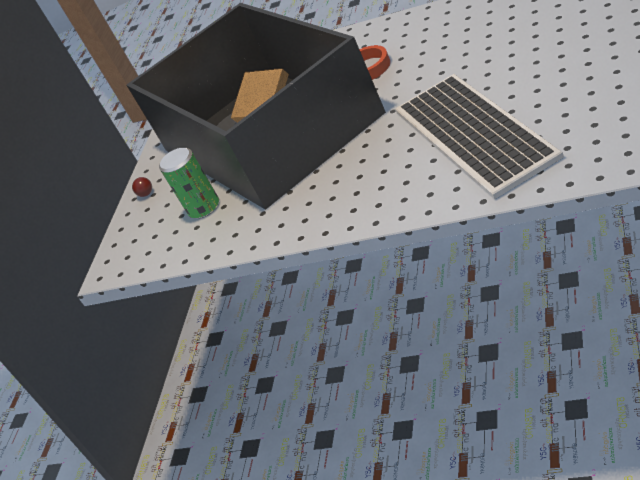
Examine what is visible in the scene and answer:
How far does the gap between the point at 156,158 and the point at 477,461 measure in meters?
0.90

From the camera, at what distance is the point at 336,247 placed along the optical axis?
62.70 inches

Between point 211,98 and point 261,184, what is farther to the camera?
point 211,98

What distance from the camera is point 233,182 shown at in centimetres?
178.8

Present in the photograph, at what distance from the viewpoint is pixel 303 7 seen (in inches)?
146.73

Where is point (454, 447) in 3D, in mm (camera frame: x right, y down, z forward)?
(270, 417, 1955)

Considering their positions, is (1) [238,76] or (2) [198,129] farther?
(1) [238,76]

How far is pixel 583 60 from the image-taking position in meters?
1.70

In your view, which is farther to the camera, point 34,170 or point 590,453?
point 34,170

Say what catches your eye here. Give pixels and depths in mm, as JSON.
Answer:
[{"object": "can", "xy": [189, 183], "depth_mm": 1747}, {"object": "keyboard", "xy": [478, 135], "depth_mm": 1630}]

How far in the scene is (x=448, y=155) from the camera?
162.9 cm

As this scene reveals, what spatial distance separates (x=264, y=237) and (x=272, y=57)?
0.54 meters

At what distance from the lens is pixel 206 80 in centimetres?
202.9

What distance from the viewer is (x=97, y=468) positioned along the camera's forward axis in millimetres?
2142

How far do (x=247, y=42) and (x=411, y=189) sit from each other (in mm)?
626

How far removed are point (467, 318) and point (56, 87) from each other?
3.539 feet

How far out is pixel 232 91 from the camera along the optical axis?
207.4cm

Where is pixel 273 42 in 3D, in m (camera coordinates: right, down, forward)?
(-0.095, -0.406, 1.999)
